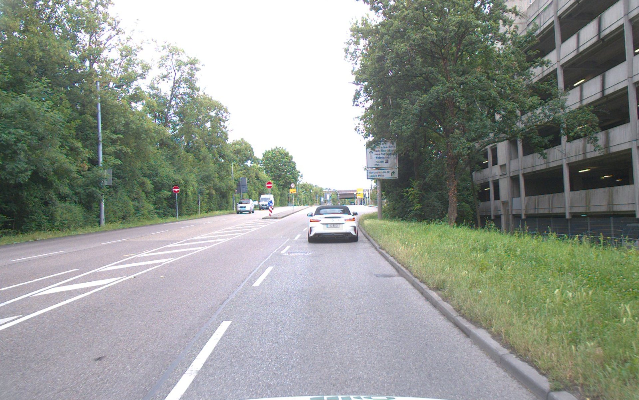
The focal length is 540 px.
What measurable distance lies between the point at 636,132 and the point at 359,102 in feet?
43.1

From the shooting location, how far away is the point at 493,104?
2594 cm

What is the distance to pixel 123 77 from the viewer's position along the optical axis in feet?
124

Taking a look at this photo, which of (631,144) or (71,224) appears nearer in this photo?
(631,144)

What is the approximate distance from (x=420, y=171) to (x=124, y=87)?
18.9 meters

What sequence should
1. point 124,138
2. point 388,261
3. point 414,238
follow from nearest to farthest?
1. point 388,261
2. point 414,238
3. point 124,138

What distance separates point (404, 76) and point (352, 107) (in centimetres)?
353

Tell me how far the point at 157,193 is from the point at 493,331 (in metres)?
43.0

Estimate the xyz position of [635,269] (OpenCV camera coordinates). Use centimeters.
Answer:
(439, 97, 759)

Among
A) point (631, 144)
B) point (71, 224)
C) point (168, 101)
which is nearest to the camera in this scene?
point (631, 144)

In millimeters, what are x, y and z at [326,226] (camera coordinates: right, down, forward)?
(81, 966, 18601)

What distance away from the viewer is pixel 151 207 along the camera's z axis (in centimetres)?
4142

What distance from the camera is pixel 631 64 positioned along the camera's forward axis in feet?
83.5

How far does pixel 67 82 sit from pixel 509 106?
961 inches

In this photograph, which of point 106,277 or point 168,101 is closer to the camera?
point 106,277

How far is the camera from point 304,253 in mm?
15918

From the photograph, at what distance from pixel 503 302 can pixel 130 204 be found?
34378 mm

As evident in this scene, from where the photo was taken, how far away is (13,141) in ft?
68.8

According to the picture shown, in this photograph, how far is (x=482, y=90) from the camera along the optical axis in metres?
23.4

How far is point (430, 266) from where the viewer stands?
975 cm

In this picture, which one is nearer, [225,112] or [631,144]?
[631,144]

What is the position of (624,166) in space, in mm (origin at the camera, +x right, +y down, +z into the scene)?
(18253, -1727, 32689)

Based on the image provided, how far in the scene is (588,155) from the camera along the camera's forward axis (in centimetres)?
2991
